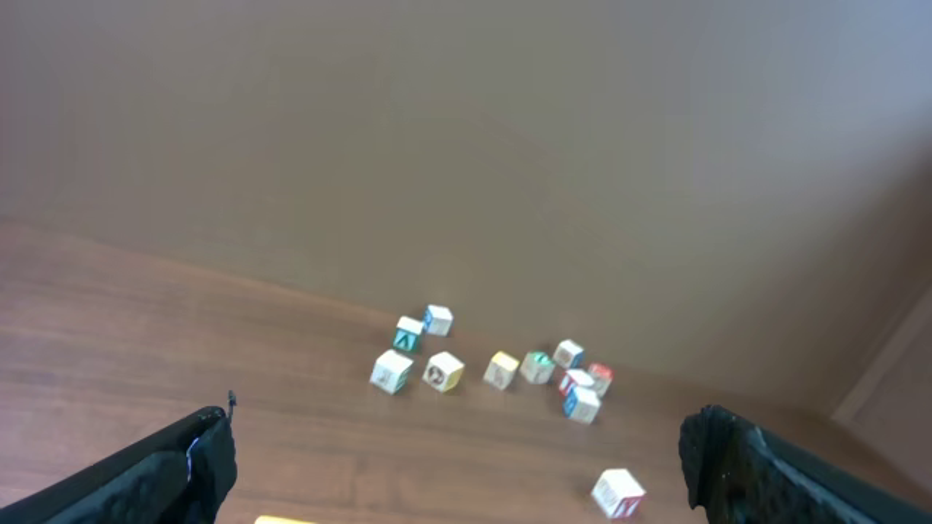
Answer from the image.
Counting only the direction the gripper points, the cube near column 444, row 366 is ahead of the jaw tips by 0.35 m.
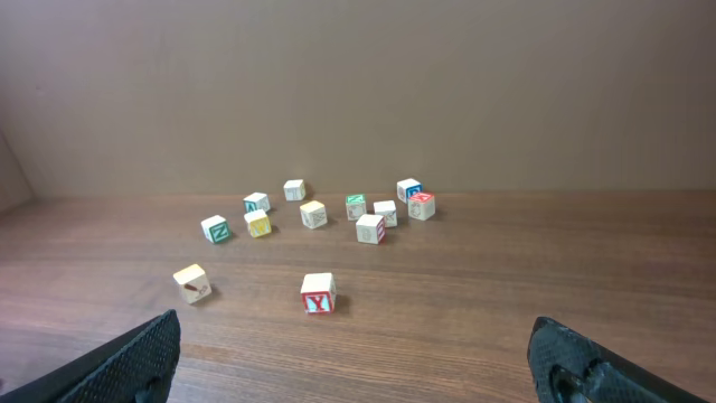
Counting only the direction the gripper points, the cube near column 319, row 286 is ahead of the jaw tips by 0.24 m.
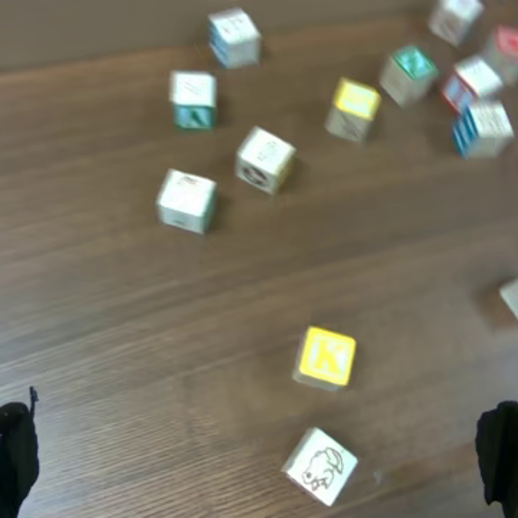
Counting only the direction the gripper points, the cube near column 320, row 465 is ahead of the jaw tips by 0.11 m.
